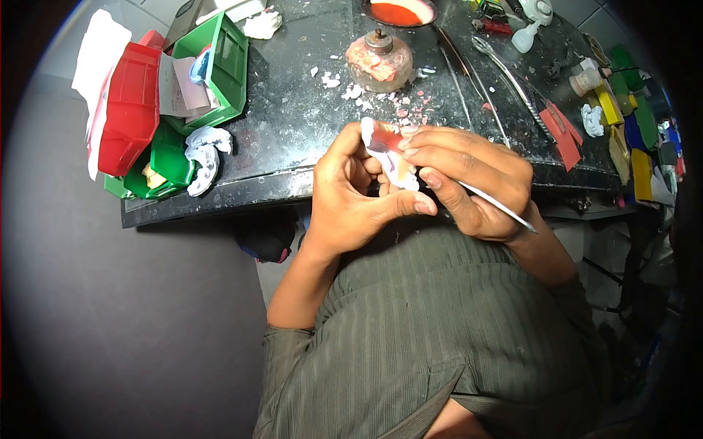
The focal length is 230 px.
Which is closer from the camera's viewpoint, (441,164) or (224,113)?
(441,164)

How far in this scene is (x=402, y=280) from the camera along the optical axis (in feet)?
0.808

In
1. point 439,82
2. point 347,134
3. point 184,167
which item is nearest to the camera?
point 347,134

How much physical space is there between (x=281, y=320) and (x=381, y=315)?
177mm

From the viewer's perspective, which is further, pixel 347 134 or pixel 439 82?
pixel 439 82

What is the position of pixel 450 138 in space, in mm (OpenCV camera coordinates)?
(75, -68, 142)

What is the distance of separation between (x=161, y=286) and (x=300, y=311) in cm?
53.4

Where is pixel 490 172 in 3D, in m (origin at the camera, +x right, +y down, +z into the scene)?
(0.097, -0.040, 0.126)

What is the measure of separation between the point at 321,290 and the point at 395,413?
0.194 m

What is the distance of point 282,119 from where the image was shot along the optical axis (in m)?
0.255

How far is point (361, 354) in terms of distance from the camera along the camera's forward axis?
20.2cm

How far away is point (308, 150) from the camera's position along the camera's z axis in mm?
256

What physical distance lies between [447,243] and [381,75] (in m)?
0.204

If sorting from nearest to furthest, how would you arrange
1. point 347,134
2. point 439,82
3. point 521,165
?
point 521,165 < point 347,134 < point 439,82

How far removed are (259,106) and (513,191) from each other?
30.4 centimetres

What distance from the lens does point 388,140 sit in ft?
0.595

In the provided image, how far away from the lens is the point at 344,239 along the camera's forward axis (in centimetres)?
20.6

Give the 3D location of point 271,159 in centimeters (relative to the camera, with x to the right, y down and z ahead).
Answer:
(-9.6, -9.1, 26.3)

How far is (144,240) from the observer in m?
0.516

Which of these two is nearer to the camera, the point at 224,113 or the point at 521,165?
the point at 521,165

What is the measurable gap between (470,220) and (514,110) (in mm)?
215

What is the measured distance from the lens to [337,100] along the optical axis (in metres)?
0.245

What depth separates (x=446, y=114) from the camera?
0.231 metres
